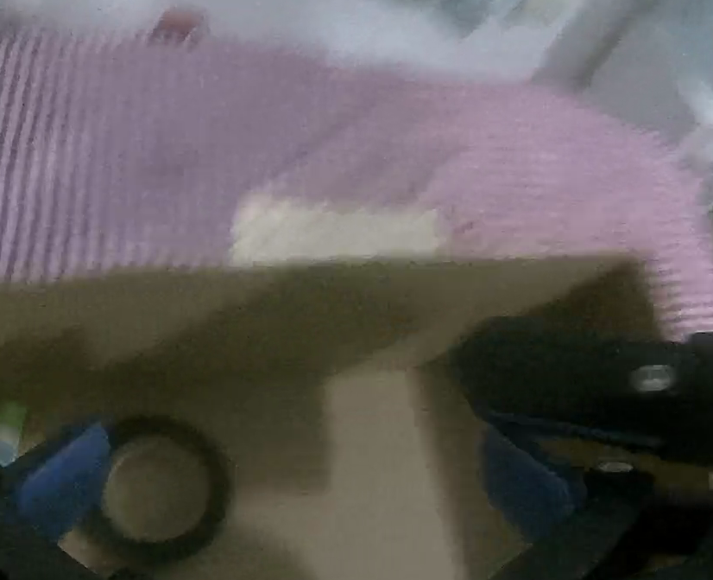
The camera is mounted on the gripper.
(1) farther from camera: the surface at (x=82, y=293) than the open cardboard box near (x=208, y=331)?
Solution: No
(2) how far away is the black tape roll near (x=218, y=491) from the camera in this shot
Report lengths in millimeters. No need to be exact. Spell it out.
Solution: Two hundred forty-eight millimetres
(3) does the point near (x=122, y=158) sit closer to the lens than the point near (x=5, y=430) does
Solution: No
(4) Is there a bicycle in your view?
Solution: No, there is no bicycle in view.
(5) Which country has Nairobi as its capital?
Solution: Nairobi is the capital of Kenya.
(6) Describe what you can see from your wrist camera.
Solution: A blurry view looks into an open cardboard box with a black ring inside, with pink ribbed fabric behind it and blue-and-black gripper fingers at the lower edges.
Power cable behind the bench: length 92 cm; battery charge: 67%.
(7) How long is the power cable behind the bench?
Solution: The power cable behind the bench is 92 cm long.
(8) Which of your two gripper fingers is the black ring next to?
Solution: The left one.
